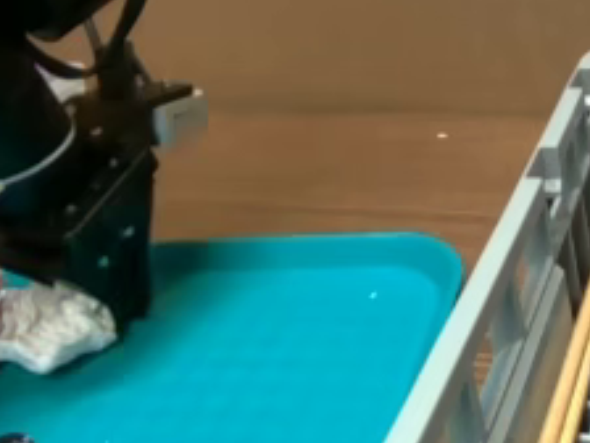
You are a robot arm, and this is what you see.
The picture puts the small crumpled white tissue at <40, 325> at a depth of 19.0 inches.
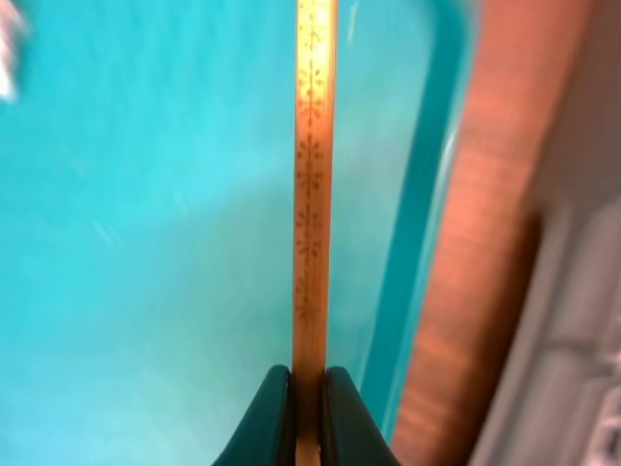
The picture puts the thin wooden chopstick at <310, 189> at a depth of 3.2 inches.
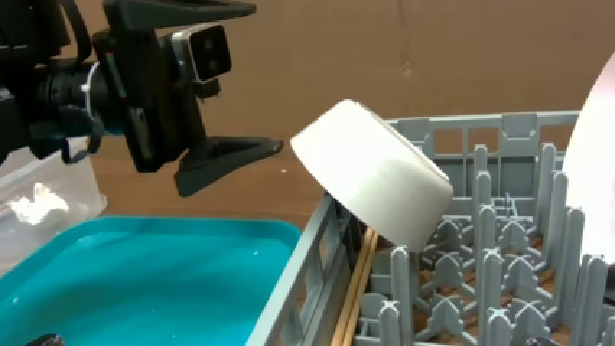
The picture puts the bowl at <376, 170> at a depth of 10.8 inches.
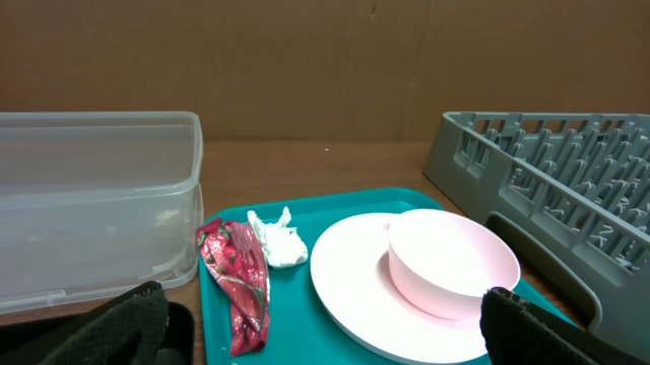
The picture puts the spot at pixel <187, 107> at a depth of 22.1 inches.
